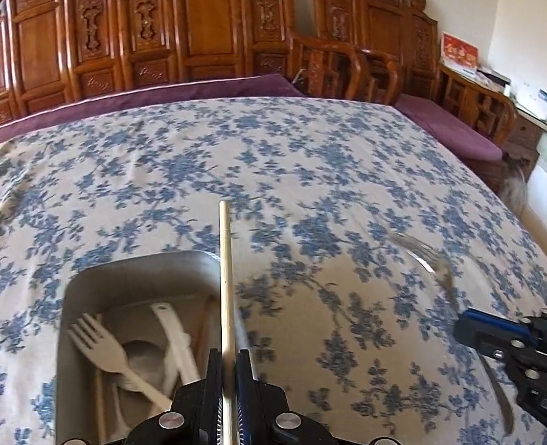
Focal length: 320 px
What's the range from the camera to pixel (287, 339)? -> 23.8 centimetres
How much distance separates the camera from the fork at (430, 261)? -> 33.1 centimetres
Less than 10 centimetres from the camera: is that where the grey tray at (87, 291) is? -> no
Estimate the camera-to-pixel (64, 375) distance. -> 14.6 centimetres
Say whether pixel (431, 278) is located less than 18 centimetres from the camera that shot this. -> no
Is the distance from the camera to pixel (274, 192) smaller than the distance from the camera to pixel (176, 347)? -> no
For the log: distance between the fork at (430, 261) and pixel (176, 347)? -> 28.7 centimetres
